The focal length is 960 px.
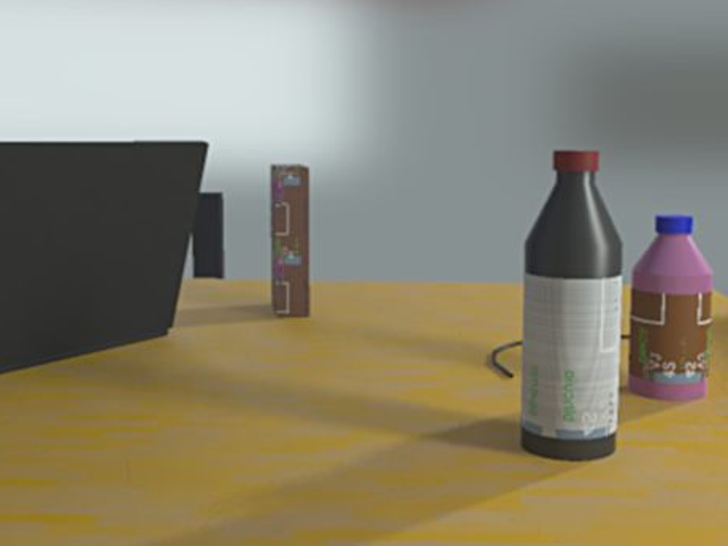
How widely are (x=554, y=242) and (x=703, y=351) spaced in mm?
228

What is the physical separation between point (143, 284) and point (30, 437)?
0.950 feet

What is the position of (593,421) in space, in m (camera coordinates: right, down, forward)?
(0.149, 0.096, 0.616)

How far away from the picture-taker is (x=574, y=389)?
61.1 cm

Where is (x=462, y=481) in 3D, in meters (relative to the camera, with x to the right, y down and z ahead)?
(0.060, 0.127, 0.586)

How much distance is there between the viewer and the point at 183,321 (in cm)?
108.8

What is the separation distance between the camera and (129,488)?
586mm

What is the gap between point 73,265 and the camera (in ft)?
2.877

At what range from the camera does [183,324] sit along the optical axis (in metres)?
1.071

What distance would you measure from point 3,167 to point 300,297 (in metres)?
0.401

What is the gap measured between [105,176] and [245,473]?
14.44 inches

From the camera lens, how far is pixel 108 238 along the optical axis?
2.945 ft

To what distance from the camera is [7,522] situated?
538 millimetres

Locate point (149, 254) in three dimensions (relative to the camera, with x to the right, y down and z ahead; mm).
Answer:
(-204, -18, 947)

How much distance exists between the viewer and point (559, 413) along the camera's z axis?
61.6 cm

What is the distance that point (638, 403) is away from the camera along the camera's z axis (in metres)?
0.747
